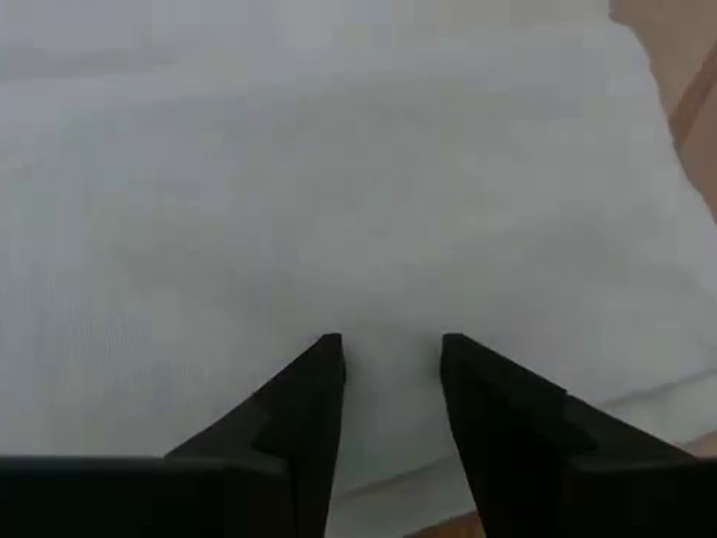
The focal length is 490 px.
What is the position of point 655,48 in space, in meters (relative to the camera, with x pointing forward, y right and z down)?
(0.146, 0.088, -0.066)

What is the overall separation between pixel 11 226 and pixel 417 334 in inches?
3.93

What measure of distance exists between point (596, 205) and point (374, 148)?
0.06m

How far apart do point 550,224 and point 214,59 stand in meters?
0.10

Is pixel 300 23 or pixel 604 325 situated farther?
pixel 300 23

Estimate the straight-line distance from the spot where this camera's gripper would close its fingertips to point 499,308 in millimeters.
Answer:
28

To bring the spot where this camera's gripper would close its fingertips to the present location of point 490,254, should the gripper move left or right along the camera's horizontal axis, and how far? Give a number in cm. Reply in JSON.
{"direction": "right", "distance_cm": 2.4}

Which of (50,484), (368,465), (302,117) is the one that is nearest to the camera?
(50,484)

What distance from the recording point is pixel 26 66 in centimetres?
12.6

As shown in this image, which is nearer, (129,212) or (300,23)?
(129,212)

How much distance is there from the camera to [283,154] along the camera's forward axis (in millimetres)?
124

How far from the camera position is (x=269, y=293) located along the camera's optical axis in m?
0.11

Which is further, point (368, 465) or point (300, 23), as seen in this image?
point (300, 23)

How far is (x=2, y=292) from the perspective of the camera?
0.357 ft

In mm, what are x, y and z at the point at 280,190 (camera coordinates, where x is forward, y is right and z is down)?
(121, -20, -20)

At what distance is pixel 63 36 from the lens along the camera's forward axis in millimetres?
128

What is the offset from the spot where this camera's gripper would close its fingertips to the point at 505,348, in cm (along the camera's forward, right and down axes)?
(0.3, 2.6, -0.2)

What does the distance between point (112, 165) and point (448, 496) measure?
11.1 cm

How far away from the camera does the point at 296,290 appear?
0.376 feet

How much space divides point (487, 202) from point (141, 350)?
8.9 centimetres

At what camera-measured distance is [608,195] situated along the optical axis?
123 millimetres

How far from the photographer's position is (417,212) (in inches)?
4.68

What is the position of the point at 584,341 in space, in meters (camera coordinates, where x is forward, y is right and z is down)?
(0.113, 0.053, 0.017)

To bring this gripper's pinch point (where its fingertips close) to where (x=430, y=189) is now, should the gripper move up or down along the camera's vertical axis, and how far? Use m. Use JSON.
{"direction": "up", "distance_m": 0.040}

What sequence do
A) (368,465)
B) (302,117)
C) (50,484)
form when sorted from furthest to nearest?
(302,117) > (368,465) > (50,484)

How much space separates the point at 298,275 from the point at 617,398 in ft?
0.26

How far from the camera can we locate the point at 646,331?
0.375ft
